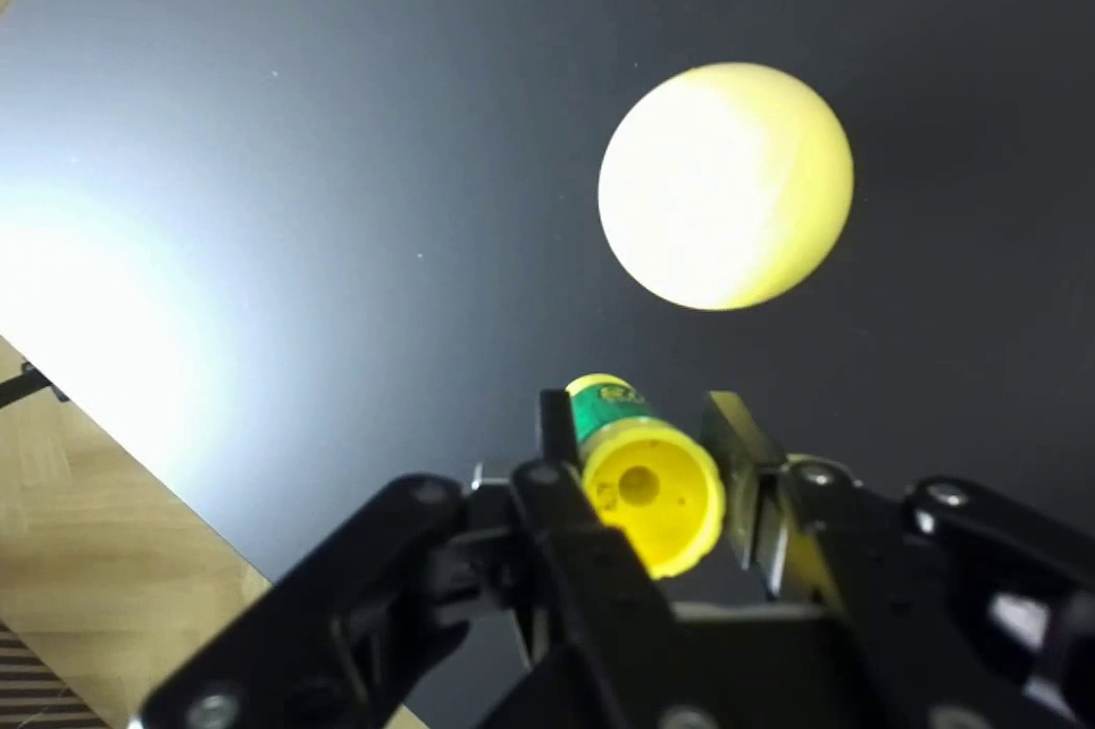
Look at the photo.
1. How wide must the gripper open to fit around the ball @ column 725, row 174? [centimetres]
7.2 centimetres
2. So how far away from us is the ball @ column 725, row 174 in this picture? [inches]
8.4 inches
